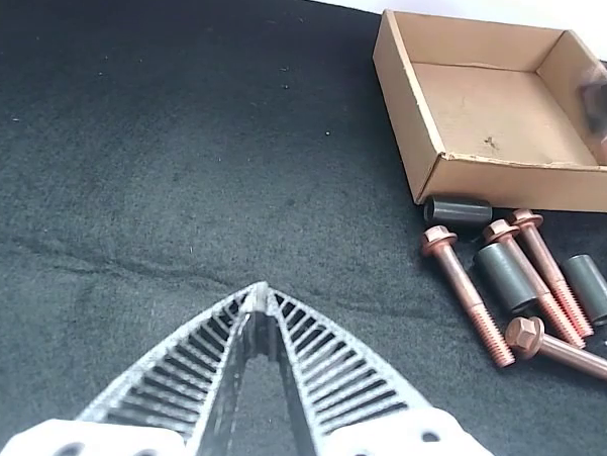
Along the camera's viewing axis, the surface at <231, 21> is 347 mm out.
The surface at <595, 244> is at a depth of 266 mm.
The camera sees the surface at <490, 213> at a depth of 252 mm.
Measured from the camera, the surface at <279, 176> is 262 mm away.
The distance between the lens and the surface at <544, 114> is 329 mm.
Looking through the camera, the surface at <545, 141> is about 310 mm away.
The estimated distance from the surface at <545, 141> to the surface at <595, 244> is 81 mm.
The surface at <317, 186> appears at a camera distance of 261 mm.
